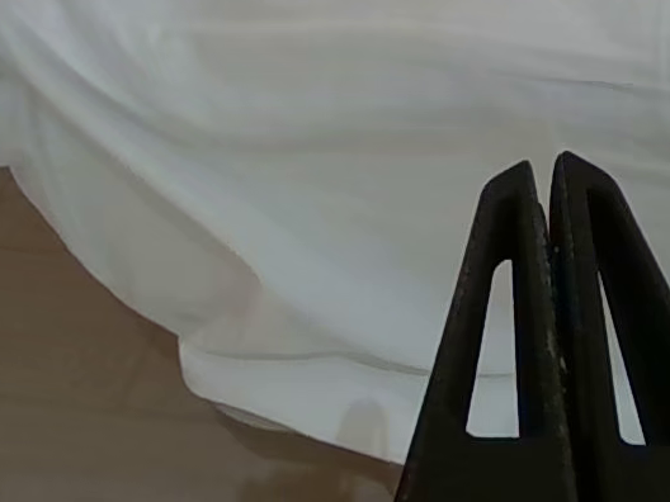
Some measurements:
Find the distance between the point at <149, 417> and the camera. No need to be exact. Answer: The point at <149, 417> sits about 90 cm away.
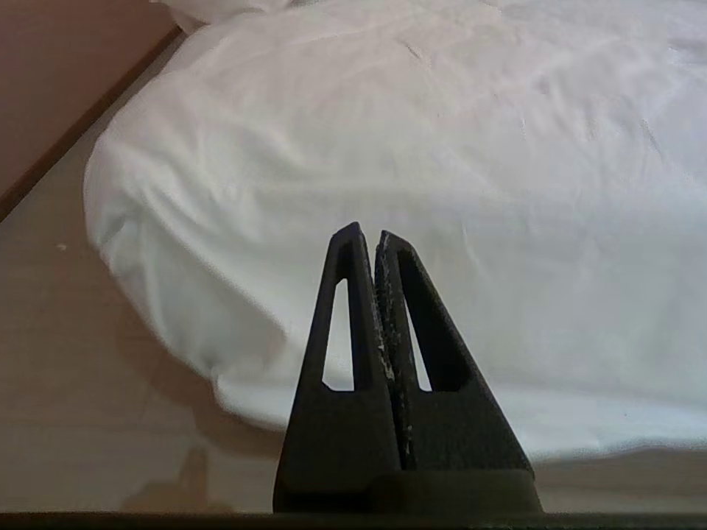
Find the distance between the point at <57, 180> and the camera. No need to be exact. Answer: The point at <57, 180> sits about 130 cm away.
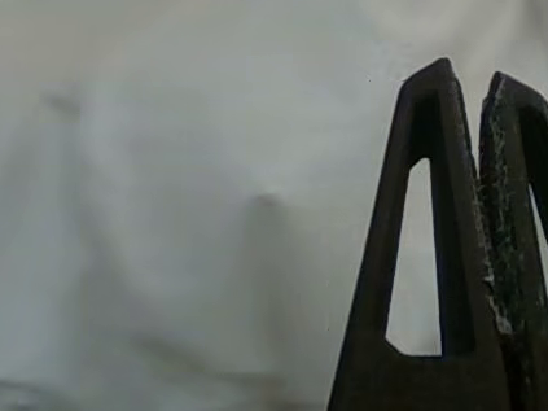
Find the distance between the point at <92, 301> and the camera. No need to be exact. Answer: The point at <92, 301> sits about 34 cm away.
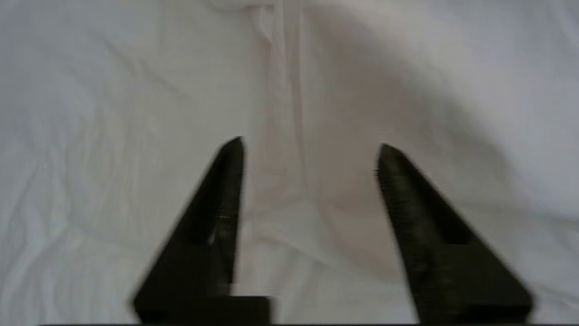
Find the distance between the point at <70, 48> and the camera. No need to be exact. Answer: The point at <70, 48> sits about 31 cm away.
